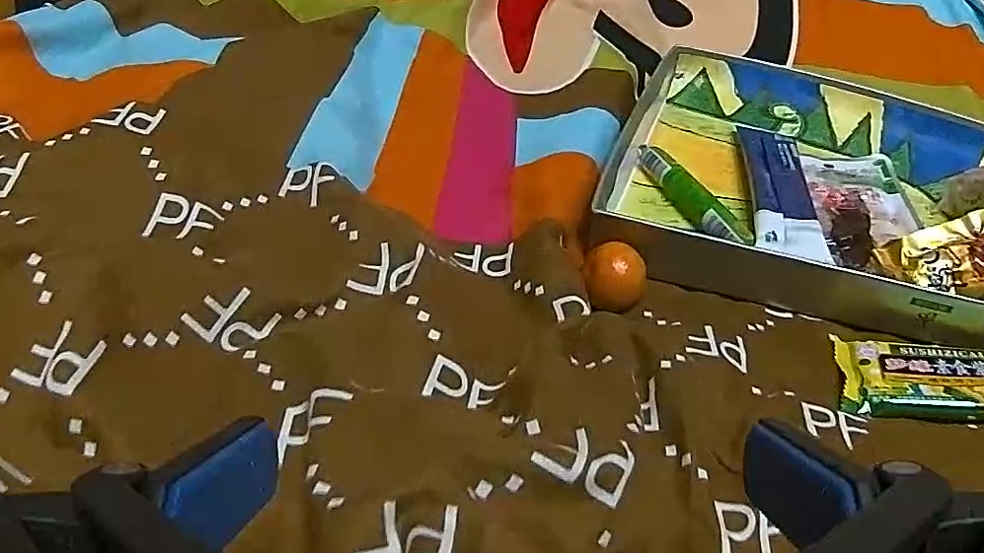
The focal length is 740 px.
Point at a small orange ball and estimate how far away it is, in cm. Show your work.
Location: (612, 272)
Edge pixels: (583, 276), (645, 276)
Size in the image = 645 - 583 = 62 px
Real size ≈ 3.0 cm
Distance from the camera = focal length × real size / size in the image = 740 × 3.0 / 62 = 35.8 cm
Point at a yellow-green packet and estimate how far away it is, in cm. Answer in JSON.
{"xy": [886, 380], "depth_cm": 29.8}
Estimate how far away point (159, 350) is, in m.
0.232
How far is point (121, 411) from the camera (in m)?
0.205
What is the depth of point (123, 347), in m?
0.222
